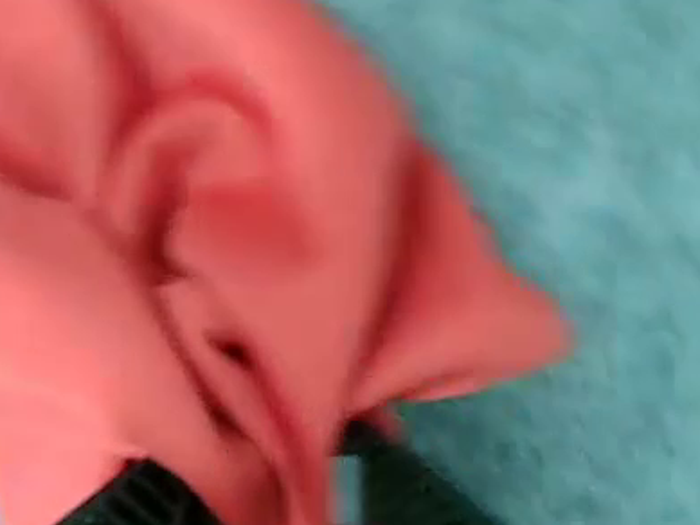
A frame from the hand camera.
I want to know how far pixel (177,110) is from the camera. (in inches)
5.7 inches
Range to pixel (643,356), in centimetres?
20.2 centimetres
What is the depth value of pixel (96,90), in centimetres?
14.4 centimetres
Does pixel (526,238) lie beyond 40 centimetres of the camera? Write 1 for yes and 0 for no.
0
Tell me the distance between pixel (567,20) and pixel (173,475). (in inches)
5.2 inches
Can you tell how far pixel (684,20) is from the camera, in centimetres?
18.8 centimetres
